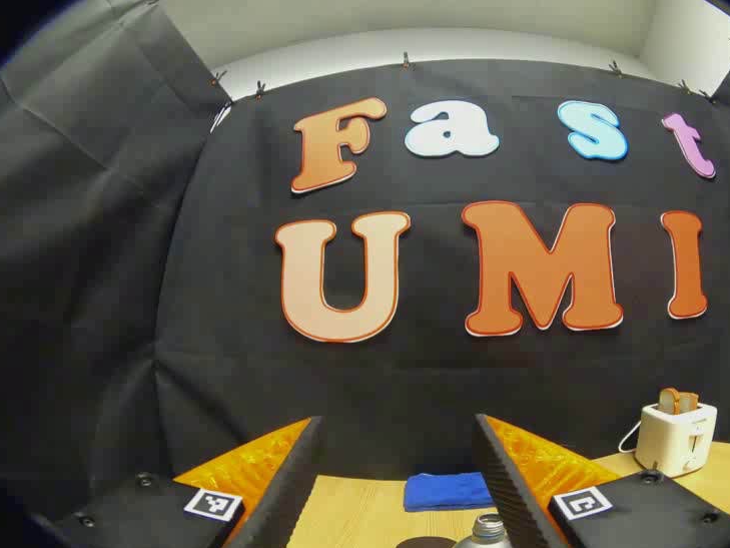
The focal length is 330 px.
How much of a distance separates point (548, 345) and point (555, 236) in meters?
0.224

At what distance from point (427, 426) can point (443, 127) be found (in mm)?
713

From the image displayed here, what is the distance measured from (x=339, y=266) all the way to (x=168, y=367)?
1.542 feet

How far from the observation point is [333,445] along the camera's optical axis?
533mm

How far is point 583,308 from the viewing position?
469 millimetres

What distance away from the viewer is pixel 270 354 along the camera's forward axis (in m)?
0.589

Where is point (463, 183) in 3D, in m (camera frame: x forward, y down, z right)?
(0.593, -0.206, 0.192)

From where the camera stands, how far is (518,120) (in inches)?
24.14

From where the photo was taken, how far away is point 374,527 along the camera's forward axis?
0.335 m

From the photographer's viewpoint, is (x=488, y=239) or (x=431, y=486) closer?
(x=431, y=486)

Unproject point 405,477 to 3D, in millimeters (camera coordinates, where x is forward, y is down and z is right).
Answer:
(496, 443, 68)

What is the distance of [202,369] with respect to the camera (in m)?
0.599

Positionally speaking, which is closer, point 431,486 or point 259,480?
point 259,480

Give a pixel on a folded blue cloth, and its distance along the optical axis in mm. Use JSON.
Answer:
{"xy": [449, 491], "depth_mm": 381}

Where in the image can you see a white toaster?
(677, 437)

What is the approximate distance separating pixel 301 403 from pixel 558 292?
1.725 feet

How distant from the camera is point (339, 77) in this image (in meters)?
0.815

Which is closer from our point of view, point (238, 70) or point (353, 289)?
point (353, 289)

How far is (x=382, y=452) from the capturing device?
0.512 metres
